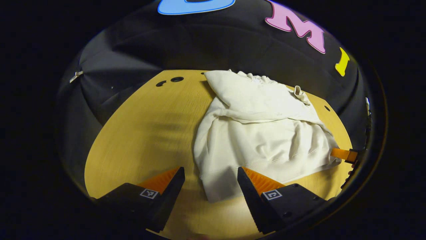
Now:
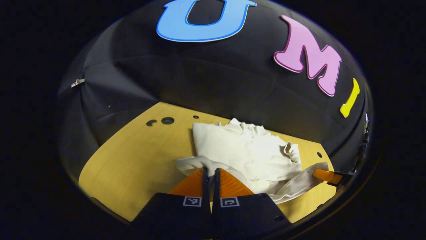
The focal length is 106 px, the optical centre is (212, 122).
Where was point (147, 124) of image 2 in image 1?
[157, 85]
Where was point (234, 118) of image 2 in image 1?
[240, 71]
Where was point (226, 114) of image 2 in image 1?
[232, 69]
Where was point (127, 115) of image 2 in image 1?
[131, 91]
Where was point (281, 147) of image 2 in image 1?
[290, 92]
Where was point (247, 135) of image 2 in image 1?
[257, 82]
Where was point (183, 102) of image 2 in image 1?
[188, 64]
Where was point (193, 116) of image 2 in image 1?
[201, 73]
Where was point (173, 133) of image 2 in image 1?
[186, 86]
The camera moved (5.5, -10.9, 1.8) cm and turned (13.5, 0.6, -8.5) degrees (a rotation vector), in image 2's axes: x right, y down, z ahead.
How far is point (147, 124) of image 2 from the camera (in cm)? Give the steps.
Match in image 1: (157, 85)
Lens distortion: too large to triangulate
Depth by eye ≈ 35.8 cm
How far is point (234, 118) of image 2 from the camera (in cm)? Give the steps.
Match in image 1: (240, 71)
Lens distortion: too large to triangulate
Depth by eye ≈ 46.4 cm
